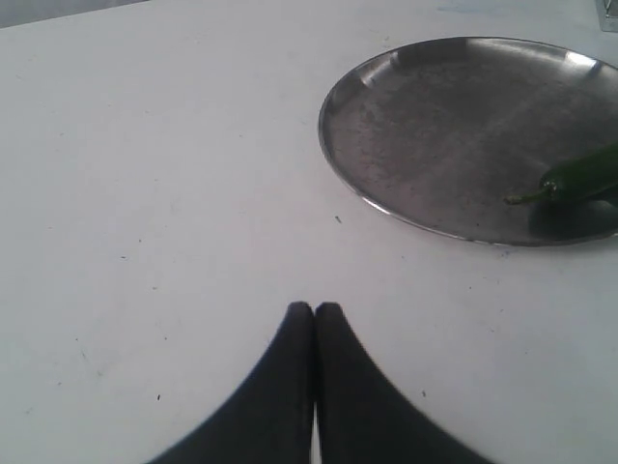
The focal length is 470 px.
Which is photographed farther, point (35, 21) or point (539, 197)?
point (35, 21)

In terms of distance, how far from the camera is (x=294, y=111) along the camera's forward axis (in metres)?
0.408

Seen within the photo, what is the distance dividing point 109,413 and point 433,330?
0.159 m

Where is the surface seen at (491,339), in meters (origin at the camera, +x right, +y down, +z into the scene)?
(0.090, 0.063, 0.235)

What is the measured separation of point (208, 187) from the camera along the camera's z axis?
33.9 cm

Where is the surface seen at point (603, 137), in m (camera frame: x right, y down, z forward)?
(0.211, -0.052, 0.343)

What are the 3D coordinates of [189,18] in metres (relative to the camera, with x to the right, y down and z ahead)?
(-0.145, -0.235, 0.588)

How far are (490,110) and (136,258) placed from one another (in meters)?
0.284

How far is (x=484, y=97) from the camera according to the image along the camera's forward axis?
1.283ft

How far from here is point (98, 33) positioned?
1.883ft

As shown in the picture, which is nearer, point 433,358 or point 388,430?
point 388,430

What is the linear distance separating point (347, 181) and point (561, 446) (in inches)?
7.33

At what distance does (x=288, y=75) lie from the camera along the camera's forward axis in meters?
0.457

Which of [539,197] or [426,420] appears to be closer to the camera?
[426,420]

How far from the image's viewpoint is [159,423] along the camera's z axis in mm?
215

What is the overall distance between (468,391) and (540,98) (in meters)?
0.265

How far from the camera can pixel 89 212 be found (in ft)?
1.076

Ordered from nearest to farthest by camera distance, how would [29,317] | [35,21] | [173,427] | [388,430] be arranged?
[388,430]
[173,427]
[29,317]
[35,21]

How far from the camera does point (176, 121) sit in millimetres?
411

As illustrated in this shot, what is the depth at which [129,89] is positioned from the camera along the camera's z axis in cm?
46.0

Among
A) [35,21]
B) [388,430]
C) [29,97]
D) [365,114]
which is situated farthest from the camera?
[35,21]

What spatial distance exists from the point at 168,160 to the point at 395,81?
206mm

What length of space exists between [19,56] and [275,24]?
0.289m
